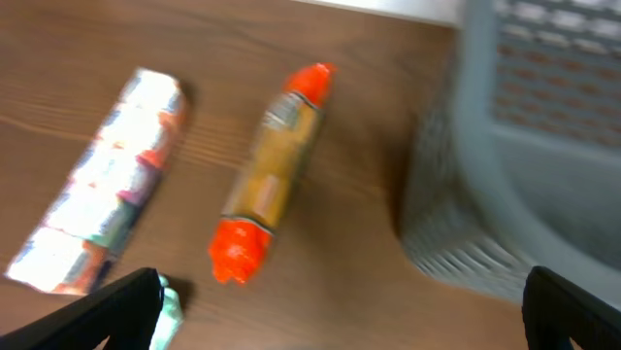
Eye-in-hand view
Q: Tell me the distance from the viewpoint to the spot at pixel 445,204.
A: 8.8 inches
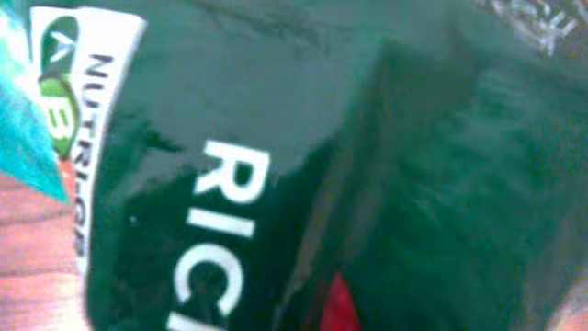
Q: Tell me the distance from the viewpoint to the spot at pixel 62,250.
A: 5.9 inches
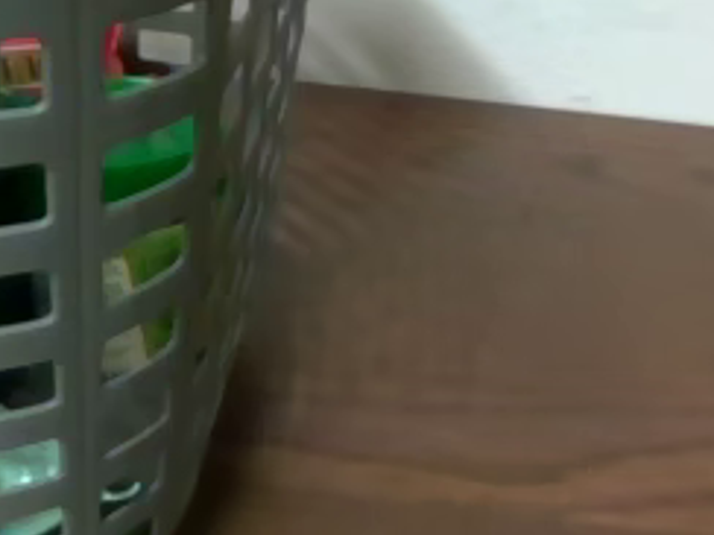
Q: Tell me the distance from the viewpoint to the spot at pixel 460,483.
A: 13.3 inches
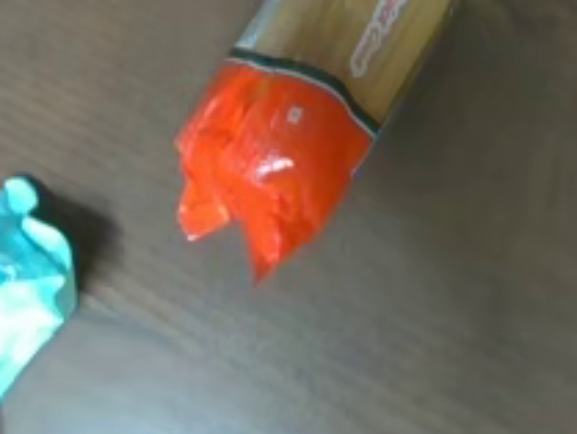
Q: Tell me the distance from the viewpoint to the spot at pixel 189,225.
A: 14.3 inches
